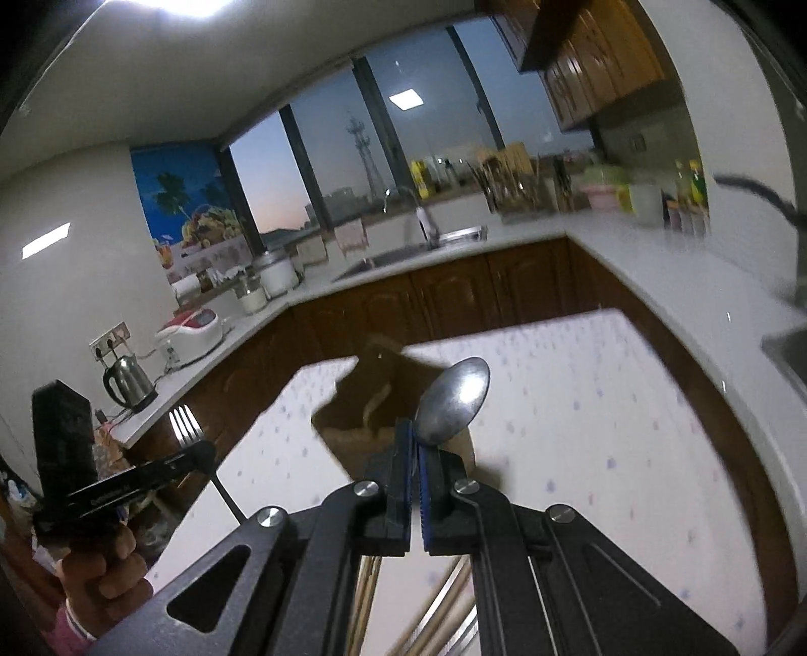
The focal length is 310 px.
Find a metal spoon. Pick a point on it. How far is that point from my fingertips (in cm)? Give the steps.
Where the fingertips would meet: pixel (413, 432), depth ≈ 12.9 cm
Metal spoon: pixel (452, 399), depth ≈ 11.1 cm
Ahead = object depth − fingertip depth = 11.1 − 12.9 = -1.8 cm
Right of the fingertips ≈ 1.4 cm
Down from the fingertips ≈ -1.7 cm
Straight-line distance = √(ahead² + right² + down²) = √((-1.8)² + 1.4² + (-1.7)²) = 2.8 cm
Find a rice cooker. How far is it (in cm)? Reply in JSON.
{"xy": [191, 333], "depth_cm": 107.3}
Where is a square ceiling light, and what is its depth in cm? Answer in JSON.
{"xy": [407, 99], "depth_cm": 152.1}
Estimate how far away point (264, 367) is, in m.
1.367
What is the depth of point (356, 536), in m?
0.067
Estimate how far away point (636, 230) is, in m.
0.794
